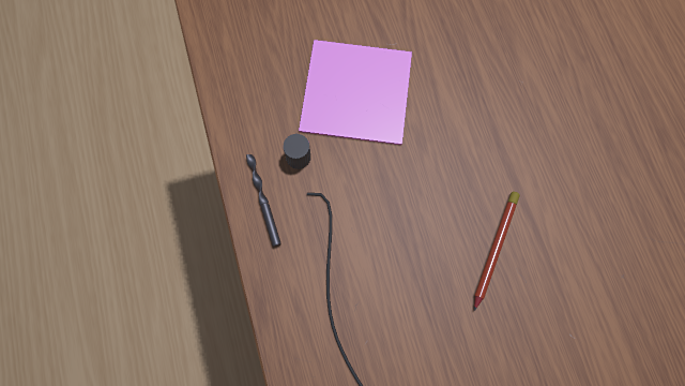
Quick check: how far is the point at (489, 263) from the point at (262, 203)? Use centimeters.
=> 21 cm
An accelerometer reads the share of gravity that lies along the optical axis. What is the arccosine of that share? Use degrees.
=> 16 deg
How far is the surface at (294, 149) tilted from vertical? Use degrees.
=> 90 deg
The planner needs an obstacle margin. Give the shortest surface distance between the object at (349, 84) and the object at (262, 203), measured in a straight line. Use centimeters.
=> 5 cm
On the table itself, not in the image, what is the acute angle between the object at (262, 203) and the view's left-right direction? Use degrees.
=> 72 deg
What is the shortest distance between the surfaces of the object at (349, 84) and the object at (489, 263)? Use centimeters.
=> 11 cm
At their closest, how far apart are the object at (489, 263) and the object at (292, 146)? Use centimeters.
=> 18 cm
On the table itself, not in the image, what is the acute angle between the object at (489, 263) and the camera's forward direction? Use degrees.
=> 21 deg
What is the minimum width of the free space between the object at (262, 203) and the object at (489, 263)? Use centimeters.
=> 18 cm
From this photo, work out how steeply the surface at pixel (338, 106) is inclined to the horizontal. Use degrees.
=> 0 deg
